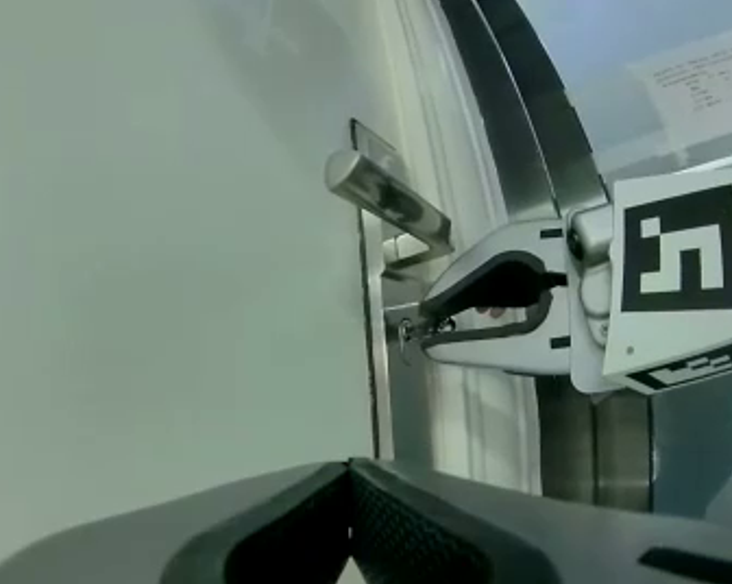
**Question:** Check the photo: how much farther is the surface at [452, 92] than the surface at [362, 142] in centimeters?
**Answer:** 13.0 cm.

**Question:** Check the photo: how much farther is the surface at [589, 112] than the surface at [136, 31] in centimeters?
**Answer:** 47.0 cm.

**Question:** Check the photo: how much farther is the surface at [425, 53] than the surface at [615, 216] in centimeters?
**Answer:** 27.7 cm.

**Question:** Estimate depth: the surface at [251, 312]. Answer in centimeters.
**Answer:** 16.9 cm.

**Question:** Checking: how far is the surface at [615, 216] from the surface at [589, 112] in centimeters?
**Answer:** 70.4 cm.

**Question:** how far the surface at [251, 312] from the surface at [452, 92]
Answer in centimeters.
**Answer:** 42.2 cm.

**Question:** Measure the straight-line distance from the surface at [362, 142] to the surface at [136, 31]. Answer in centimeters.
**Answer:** 19.8 cm.

